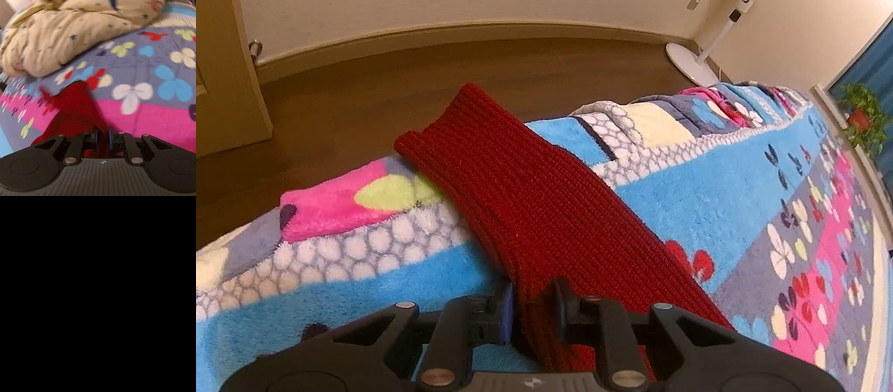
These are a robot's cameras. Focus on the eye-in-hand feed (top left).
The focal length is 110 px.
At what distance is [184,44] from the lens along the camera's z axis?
0.633ft

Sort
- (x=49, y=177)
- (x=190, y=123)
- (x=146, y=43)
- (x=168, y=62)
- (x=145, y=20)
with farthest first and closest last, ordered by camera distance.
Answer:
(x=145, y=20)
(x=146, y=43)
(x=168, y=62)
(x=190, y=123)
(x=49, y=177)

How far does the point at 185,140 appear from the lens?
0.103 metres

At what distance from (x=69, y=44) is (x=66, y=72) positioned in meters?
0.094

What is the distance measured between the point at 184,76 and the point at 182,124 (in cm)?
9.0

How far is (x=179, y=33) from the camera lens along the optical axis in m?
0.225

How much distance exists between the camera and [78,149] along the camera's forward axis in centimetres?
6.7

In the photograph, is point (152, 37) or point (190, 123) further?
point (152, 37)

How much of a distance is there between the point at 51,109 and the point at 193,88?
317 millimetres

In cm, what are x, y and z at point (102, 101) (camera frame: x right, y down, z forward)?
(0.8, 0.7, 21.1)

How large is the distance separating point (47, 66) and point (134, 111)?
35.7 cm

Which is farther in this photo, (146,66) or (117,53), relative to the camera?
(117,53)

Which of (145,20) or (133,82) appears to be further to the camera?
(145,20)

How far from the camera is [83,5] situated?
301mm

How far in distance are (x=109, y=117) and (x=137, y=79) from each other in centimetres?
8.9

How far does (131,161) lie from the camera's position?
0.176 feet

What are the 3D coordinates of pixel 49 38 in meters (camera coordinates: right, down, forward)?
(-0.165, -0.201, 0.320)

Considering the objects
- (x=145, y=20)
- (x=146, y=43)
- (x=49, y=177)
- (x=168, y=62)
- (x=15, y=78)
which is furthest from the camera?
(x=15, y=78)

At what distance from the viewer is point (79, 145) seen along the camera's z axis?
0.073 metres

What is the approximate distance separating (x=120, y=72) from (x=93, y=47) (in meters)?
0.203

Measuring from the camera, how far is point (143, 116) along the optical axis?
0.506ft

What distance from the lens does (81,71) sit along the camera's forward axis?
0.319m

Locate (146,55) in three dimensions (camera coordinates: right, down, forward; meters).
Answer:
(0.108, -0.096, 0.227)
